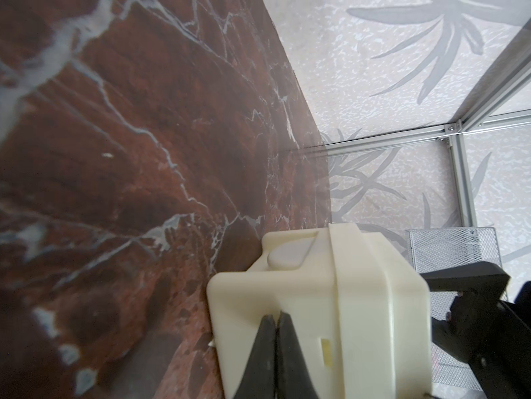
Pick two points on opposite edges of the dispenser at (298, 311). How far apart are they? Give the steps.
Real span ~ 9.8 cm
Opposite edges: (209, 311), (429, 311)
Apparent span = 429 - 209 = 220 px
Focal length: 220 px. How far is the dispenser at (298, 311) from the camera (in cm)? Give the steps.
Distance = focal length * real span / apparent span = 220 * 9.8 / 220 = 9.8 cm
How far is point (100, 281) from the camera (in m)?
0.069
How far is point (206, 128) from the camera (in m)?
0.125
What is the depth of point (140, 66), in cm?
8.9
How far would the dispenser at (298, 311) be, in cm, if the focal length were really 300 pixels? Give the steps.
Distance = focal length * real span / apparent span = 300 * 9.8 / 220 = 13.4 cm
